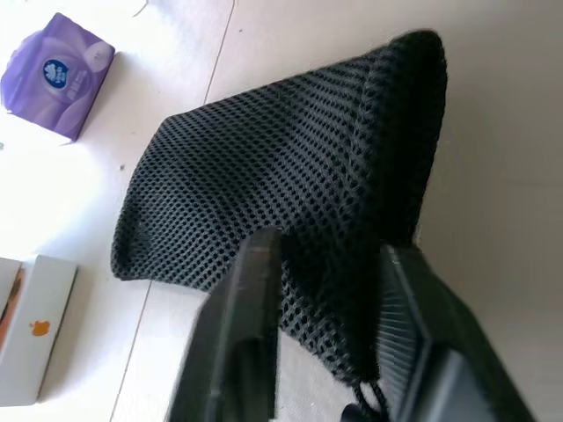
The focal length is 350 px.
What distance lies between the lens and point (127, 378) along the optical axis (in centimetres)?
17.8

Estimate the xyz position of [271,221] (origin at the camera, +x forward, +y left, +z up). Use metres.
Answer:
(0.126, 0.004, -0.003)

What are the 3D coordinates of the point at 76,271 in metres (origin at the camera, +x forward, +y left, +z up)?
(0.257, 0.153, -0.044)

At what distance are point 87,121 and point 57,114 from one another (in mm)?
27

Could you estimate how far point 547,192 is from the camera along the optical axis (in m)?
0.089

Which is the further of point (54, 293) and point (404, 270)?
point (54, 293)

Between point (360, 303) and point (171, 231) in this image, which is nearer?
point (360, 303)

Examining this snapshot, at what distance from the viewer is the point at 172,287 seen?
0.581ft

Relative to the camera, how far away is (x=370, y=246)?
90mm

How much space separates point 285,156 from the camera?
0.454 ft

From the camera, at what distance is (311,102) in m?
0.140

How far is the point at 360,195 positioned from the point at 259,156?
2.72 inches

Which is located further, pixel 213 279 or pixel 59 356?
pixel 59 356

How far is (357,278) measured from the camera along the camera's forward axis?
8.9 centimetres

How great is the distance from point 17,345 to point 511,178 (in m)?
0.277

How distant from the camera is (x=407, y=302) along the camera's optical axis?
0.231ft

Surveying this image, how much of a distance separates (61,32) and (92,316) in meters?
0.295
